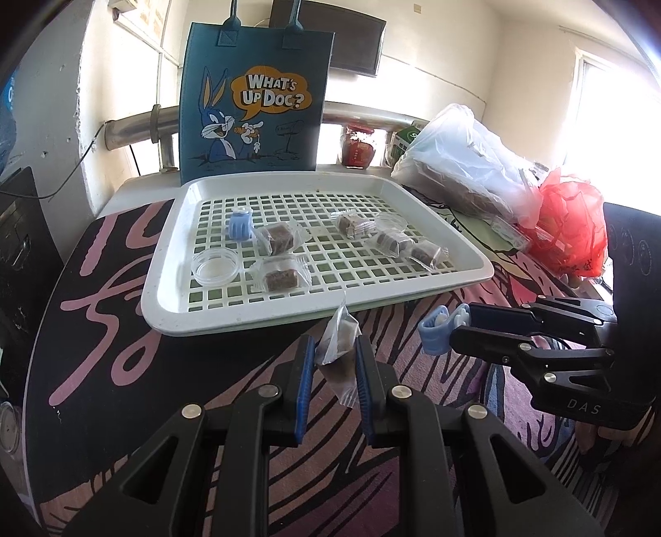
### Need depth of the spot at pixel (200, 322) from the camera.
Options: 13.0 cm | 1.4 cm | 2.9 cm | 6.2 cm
13.0 cm

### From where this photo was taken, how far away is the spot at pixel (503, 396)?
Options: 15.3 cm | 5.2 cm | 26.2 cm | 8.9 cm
15.3 cm

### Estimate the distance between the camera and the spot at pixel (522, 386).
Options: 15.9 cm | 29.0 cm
15.9 cm

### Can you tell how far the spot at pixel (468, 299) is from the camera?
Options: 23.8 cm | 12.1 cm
23.8 cm

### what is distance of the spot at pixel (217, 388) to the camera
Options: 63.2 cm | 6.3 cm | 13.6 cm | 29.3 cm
13.6 cm

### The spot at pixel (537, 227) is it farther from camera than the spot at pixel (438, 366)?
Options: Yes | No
Yes

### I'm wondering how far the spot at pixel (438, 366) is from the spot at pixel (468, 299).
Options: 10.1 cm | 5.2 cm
10.1 cm

